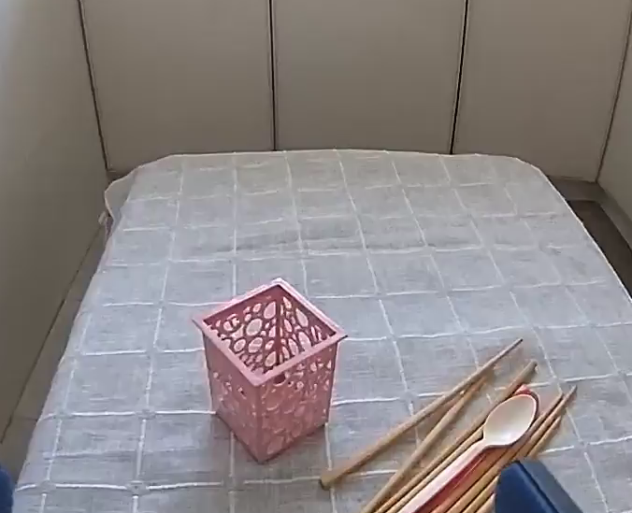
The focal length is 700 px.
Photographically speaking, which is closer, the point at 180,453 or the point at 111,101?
the point at 180,453

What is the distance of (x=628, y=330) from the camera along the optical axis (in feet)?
1.888

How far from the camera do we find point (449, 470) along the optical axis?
0.420 m

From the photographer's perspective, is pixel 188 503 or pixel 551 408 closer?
pixel 188 503

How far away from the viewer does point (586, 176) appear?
1.399 m

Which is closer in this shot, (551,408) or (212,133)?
(551,408)

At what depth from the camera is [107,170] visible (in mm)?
1256

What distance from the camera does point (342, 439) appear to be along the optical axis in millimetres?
452

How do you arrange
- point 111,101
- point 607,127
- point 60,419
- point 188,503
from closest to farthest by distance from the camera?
point 188,503 → point 60,419 → point 111,101 → point 607,127

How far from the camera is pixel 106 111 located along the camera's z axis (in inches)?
46.59

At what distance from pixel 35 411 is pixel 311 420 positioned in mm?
596

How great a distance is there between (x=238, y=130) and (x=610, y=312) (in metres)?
0.870

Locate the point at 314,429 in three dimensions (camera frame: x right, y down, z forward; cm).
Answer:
(0.0, 13.5, 45.5)

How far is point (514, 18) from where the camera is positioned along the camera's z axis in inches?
45.43

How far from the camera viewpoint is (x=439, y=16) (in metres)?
1.144

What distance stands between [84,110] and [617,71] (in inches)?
46.93

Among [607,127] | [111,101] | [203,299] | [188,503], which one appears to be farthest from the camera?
[607,127]

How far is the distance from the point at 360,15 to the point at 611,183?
0.756 metres

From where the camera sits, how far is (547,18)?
3.799 ft

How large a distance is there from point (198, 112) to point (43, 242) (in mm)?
441

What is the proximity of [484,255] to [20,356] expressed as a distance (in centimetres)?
70.6

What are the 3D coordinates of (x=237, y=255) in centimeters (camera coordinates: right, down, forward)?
(-8.6, -0.1, 65.3)

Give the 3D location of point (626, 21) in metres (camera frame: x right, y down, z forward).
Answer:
(0.727, -0.553, 1.168)
